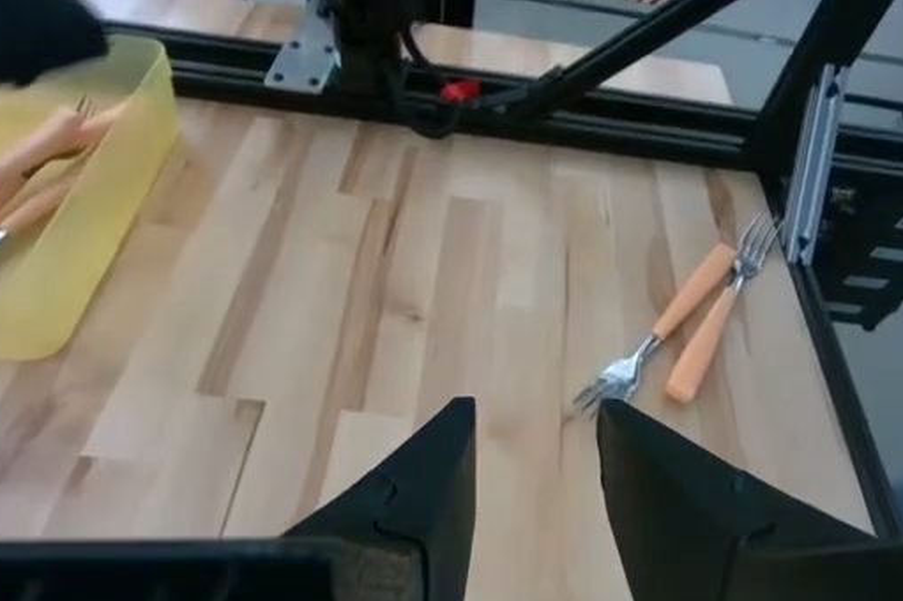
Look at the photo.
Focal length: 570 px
the yellow tray at [13, 322] side relative to gripper (left/right): Left.
the fork at [758, 235] side relative to gripper (left/right): Right.
TCP to the yellow tray at [13, 322] along tool axis: 187 mm.
forward gap from the fingertips along the gripper's pointing direction to the fork at [758, 235]: 370 mm.
